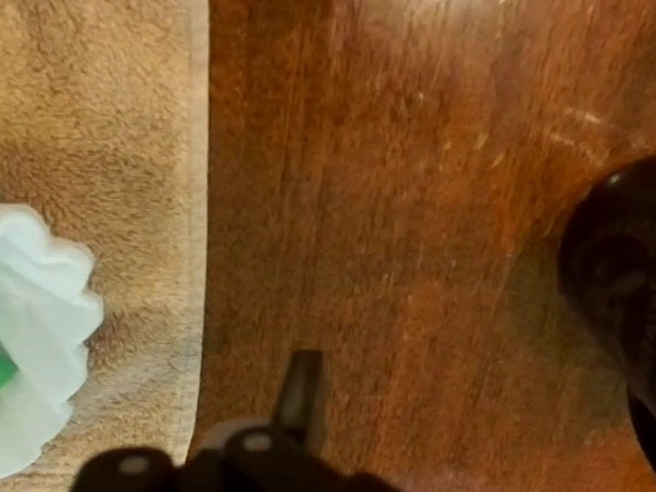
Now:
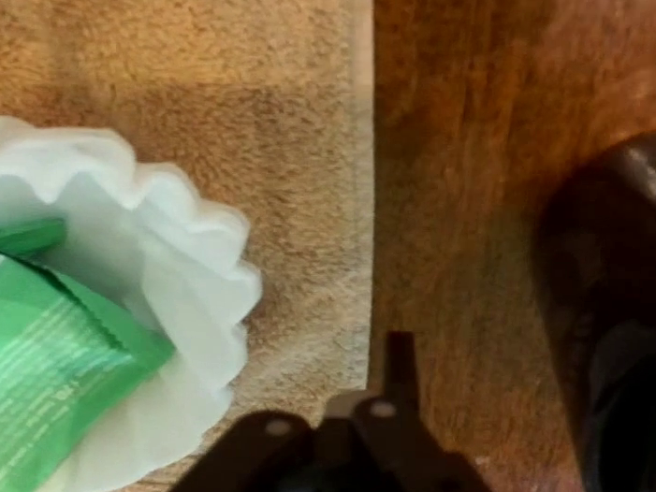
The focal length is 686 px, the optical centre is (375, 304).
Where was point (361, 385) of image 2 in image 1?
[192, 403]
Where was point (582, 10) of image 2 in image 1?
[375, 102]
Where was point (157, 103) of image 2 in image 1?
[13, 151]
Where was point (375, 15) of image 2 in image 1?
[210, 92]
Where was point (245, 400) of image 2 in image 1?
[82, 419]
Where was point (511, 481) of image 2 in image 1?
hidden
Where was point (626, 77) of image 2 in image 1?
[409, 154]
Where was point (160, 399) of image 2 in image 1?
[1, 416]
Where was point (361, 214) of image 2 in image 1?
[196, 253]
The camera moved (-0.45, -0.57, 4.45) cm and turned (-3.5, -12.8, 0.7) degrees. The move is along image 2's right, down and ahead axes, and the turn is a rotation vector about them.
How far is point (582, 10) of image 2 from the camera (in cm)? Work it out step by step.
Match in image 1: (375, 102)
Lens distortion: small
Corrected for the turn = (375, 102) rotated by (3.5, 12.8, -0.7) degrees = (530, 49)
Shift in x = 530 - 582 = -52 px
Pixels from centre = 530 - 375 = 155 px
Depth = (focal length * move right - pixels from centre * move ahead) / shift = (686 * (-0.45) - 155 * 4.45) / (-52) = (-308.7 - 689.75) / (-52) = -998.45 / (-52) = 19.2 cm
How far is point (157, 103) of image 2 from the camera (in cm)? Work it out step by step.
Match in image 1: (13, 151)
Lens distortion: small
Corrected for the turn = (13, 151) rotated by (3.5, 12.8, -0.7) degrees = (185, 125)
Shift in x = 185 - 157 = 28 px
Pixels from centre = 185 - 375 = -190 px
Depth = (focal length * move right - pixels from centre * move ahead) / shift = (686 * (-0.45) - (-190) * 4.45) / 28 = (-308.7 - (-845.5)) / 28 = 536.8 / 28 = 19.2 cm
